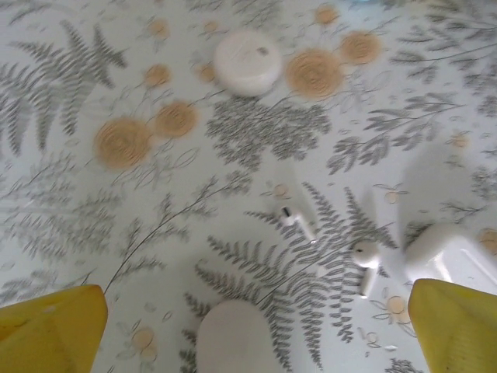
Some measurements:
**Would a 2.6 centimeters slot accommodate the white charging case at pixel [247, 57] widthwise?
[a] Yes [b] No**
b

